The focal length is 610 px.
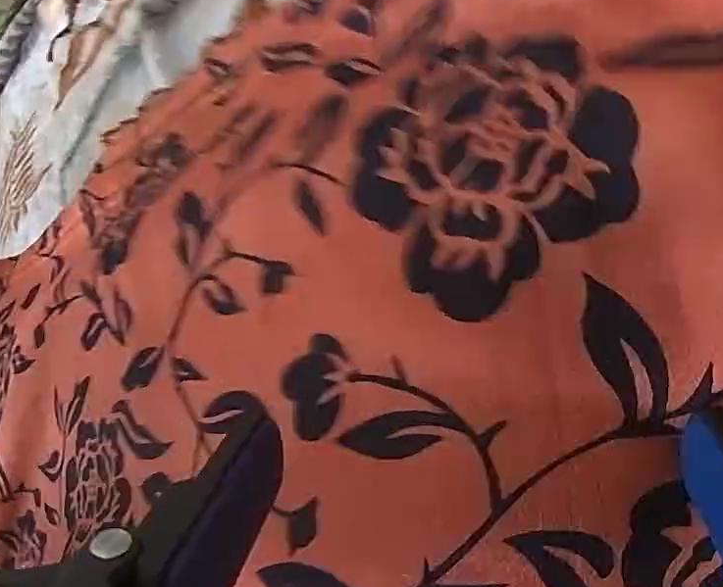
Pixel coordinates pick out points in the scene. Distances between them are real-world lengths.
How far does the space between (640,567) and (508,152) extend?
9.6 cm

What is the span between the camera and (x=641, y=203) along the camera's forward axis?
0.108 meters

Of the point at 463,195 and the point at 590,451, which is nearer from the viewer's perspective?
the point at 590,451

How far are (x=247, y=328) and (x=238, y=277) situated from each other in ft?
0.057

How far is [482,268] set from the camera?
0.434ft

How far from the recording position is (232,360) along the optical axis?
180 mm

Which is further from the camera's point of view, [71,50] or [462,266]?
[71,50]

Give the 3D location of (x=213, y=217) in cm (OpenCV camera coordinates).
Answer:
(-5.1, -2.5, 20.1)

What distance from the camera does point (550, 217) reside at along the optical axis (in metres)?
0.123

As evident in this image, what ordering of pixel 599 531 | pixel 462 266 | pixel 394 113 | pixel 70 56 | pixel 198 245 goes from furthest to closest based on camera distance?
pixel 70 56 → pixel 198 245 → pixel 394 113 → pixel 462 266 → pixel 599 531

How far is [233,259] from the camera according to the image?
189mm

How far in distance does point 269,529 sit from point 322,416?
3.5 centimetres

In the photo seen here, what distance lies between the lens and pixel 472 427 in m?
0.125

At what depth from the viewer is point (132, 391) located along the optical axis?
8.51 inches

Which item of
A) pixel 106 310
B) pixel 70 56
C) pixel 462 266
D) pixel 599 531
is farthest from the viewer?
pixel 70 56

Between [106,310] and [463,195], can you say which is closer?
[463,195]

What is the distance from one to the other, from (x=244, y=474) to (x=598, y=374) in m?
0.069

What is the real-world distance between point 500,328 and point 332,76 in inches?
3.97

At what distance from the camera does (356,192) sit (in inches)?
6.36

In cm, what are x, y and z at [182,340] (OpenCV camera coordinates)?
(-6.2, 1.6, 20.0)

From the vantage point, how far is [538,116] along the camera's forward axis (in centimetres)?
13.0

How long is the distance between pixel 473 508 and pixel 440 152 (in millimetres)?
86

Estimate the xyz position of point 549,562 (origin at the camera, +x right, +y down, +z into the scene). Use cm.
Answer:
(3.5, 5.5, 10.7)
